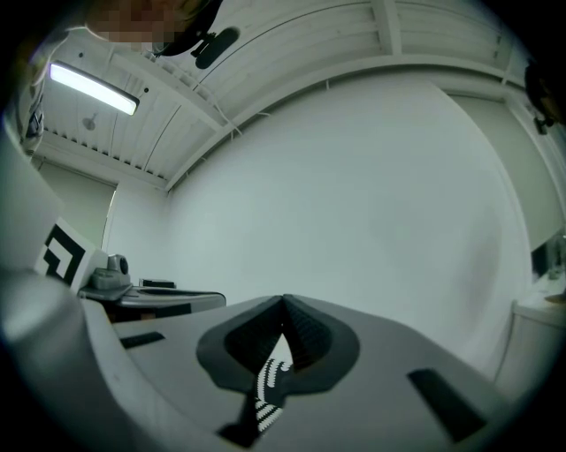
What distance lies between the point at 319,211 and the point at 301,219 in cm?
10.8

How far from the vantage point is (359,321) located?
55 millimetres

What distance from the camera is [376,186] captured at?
22.05 inches

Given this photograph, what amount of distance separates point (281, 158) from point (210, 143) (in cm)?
104.7

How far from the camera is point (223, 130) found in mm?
1165

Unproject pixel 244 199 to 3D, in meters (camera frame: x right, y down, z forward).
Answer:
(-0.290, -0.195, 0.965)

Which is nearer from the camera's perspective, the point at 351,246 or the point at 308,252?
the point at 351,246

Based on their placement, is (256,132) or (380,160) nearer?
(380,160)

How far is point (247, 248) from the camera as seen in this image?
851 mm

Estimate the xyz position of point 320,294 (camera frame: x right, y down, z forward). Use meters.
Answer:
(0.176, 0.325, 0.578)

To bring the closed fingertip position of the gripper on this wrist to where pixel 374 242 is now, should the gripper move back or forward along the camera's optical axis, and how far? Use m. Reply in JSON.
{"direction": "forward", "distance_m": 0.414}

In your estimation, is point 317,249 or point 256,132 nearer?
point 317,249

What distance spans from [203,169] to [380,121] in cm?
182.5

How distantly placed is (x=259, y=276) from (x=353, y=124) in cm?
112.1

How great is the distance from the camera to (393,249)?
0.472m

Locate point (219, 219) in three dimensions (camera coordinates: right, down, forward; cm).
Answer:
(-53.7, -5.6, 106.3)

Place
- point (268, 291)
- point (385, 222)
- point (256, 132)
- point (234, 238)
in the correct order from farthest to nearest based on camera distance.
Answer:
point (256, 132) > point (234, 238) > point (268, 291) > point (385, 222)

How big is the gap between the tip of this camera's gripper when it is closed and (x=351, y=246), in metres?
0.559

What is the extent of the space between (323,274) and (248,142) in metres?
1.270

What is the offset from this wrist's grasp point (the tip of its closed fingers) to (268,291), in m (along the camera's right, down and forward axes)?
(-0.078, 0.321, 0.602)

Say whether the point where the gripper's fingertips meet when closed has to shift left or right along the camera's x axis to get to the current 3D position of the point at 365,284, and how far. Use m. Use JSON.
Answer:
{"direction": "right", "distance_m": 0.363}

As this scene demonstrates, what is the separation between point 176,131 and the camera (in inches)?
45.09

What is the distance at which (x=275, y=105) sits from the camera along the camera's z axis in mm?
1058

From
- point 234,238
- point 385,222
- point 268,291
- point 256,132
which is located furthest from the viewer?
point 256,132

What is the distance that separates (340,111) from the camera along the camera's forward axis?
73.7 cm

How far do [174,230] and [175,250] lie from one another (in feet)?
0.980

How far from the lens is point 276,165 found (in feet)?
2.917
